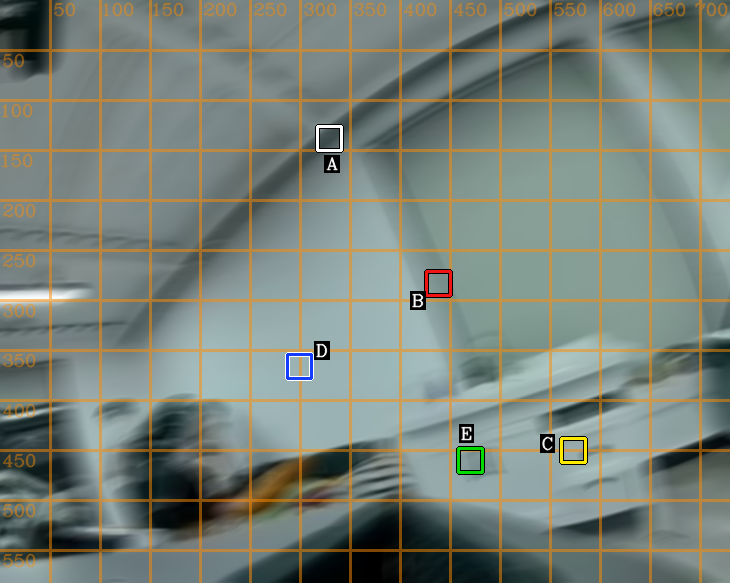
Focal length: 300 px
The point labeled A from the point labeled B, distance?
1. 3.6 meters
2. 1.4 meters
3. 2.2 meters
2.

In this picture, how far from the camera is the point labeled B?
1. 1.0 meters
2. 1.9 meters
2.

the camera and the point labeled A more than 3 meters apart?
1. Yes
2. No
2.

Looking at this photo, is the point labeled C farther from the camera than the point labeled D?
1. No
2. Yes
1.

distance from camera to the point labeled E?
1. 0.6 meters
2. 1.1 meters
2.

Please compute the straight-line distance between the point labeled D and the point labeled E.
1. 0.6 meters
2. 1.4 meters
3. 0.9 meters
2.

